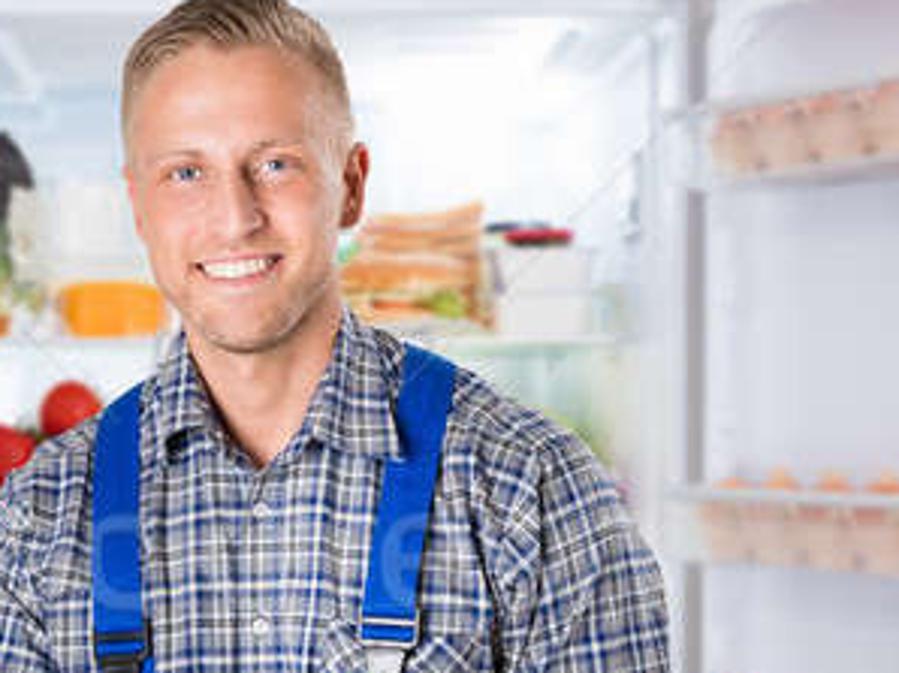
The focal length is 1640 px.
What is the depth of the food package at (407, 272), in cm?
201.4
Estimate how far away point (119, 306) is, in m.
2.00
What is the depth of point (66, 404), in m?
2.04
